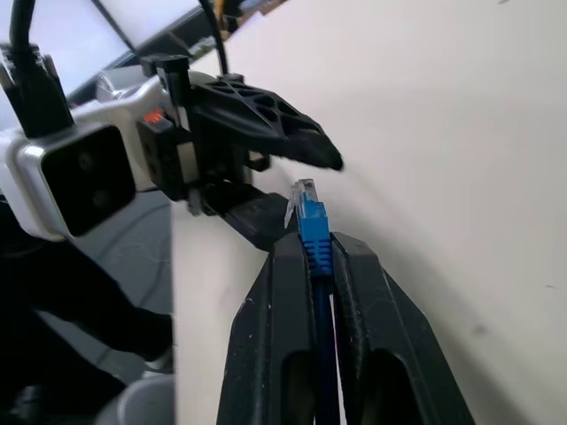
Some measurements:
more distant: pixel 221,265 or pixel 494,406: pixel 221,265
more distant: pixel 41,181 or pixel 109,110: pixel 109,110
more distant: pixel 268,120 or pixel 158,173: pixel 158,173
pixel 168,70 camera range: 15.1 centimeters
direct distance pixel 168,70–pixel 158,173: 4.9 centimeters
